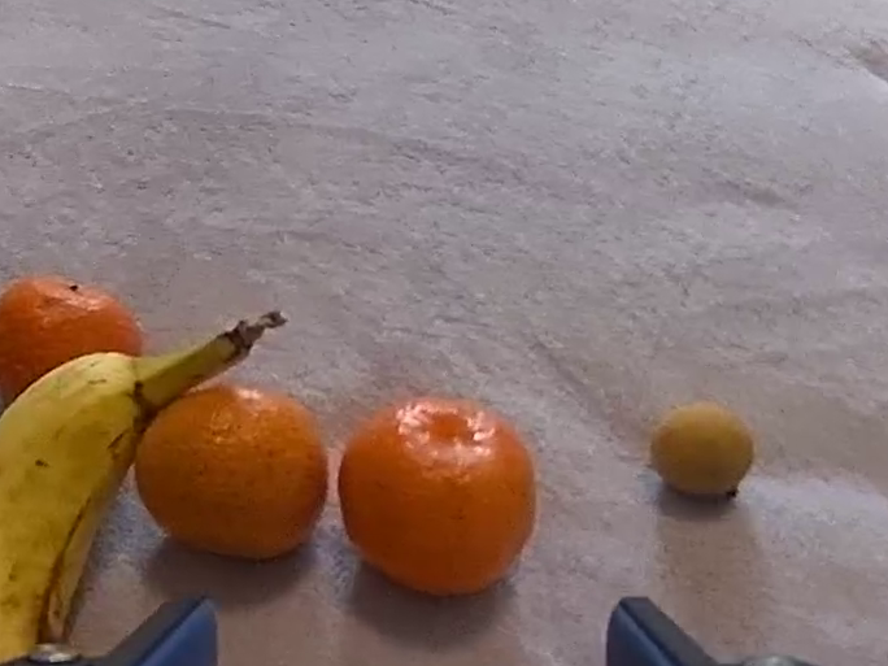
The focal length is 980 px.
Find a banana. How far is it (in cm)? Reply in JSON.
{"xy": [37, 492], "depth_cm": 21.6}
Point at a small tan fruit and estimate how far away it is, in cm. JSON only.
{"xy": [700, 444], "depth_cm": 23.9}
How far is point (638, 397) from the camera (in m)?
0.270
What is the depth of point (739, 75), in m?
0.387
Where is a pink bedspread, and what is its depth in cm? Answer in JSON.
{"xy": [599, 59], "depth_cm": 39.2}
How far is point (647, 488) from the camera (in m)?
0.250
